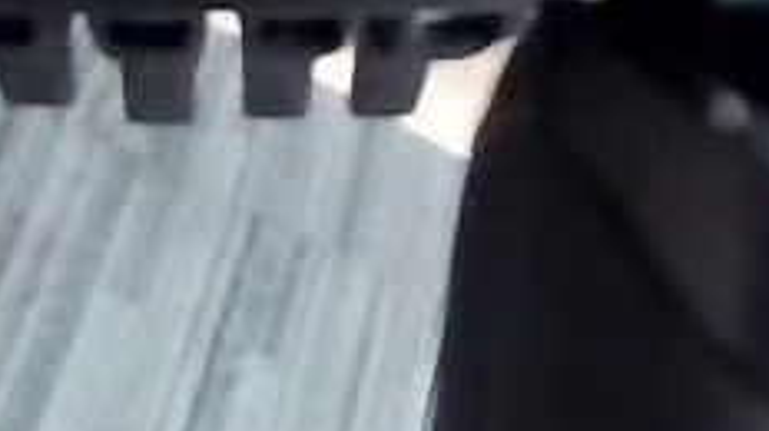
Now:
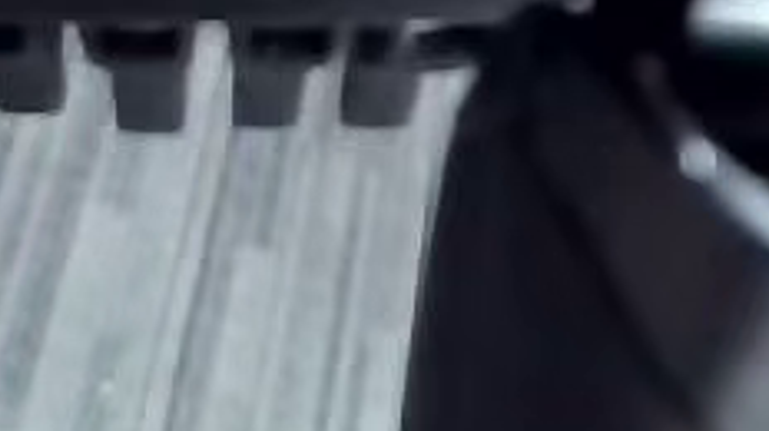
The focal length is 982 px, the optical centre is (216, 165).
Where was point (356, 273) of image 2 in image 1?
[364, 393]
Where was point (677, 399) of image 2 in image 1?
on the gripper
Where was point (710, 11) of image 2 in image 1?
moved
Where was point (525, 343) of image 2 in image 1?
on the gripper
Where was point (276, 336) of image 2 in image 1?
out of view
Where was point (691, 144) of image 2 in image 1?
on the gripper
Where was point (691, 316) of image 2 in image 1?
on the gripper
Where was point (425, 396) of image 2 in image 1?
on the gripper
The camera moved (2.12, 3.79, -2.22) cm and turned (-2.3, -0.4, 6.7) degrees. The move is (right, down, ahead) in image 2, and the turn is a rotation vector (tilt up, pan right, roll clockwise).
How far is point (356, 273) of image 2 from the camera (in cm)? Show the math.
Same point in image 1: (364, 393)
Lens distortion: small
With the camera's turn undone = (364, 393) rotated by (2.3, 0.4, -6.7) degrees = (393, 333)
Shift in y = 333 - 273 = 60 px
Pixels from centre = 333 - 165 = 168 px
Depth = (focal length * move down - pixels from centre * move ahead) / shift = (982 * 3.79 - 168 * (-2.22)) / 60 = (3721.78 - (-372.96)) / 60 = 4094.74 / 60 = 68.2 cm
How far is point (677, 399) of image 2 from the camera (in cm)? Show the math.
Same point in image 1: it moves with the camera, so can't triangulate
Estimated depth ~ 4.5 cm
